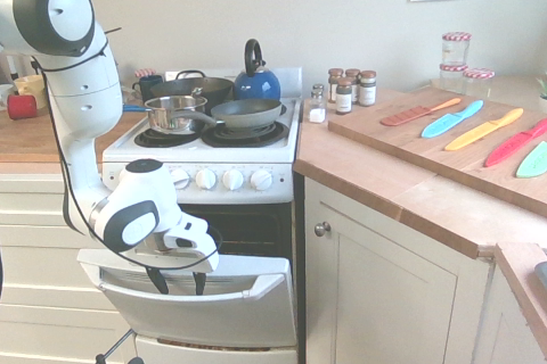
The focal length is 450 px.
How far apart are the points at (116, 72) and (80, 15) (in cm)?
14.9
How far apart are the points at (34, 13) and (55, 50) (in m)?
0.05
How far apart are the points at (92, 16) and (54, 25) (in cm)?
6.3
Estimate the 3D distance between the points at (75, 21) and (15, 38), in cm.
7.4
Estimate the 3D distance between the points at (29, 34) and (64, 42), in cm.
3.9
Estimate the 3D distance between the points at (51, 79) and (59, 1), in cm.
16.5
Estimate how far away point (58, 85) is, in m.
0.65
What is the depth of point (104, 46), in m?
0.66
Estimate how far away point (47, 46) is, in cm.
53.0
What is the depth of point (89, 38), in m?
0.58
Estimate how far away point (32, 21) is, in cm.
50.6
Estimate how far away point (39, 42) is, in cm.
52.5
